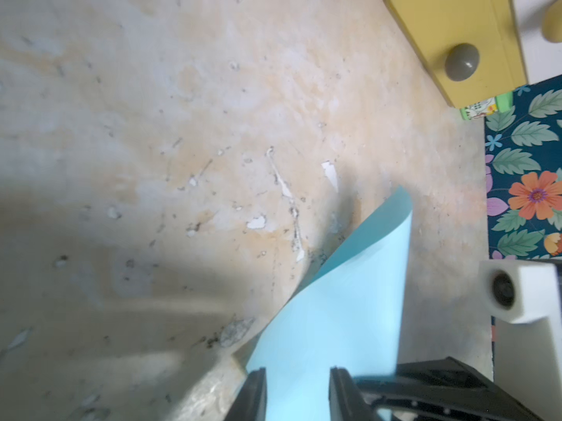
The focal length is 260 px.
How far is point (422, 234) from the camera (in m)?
0.263
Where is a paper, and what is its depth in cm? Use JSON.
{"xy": [336, 326], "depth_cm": 13.4}
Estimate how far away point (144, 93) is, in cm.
9.3
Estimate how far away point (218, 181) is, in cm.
11.1
